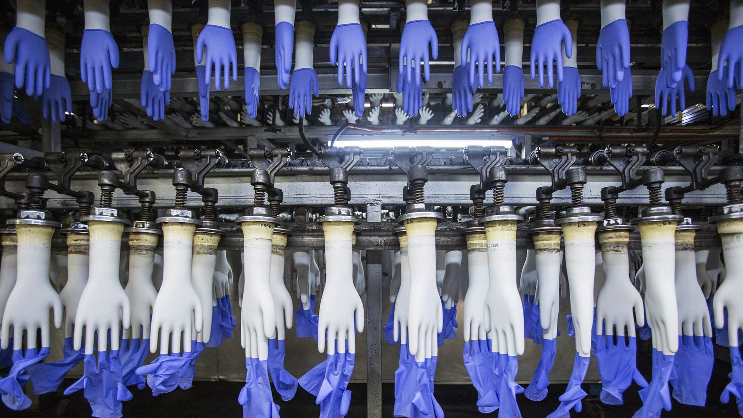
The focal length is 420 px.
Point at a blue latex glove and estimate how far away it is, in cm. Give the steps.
Location: (617, 367)
Edge pixels: (617, 404), (618, 335)
Span in the image = √((618 − 617)² + (404 − 335)²) = 69 px
Actual span ≈ 15.5 cm
Depth = focal length × actual span ÷ span in the image = 420 × 15.5 ÷ 69 = 94.3 cm
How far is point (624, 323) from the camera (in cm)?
97.5
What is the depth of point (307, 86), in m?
1.004
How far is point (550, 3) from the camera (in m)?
0.927
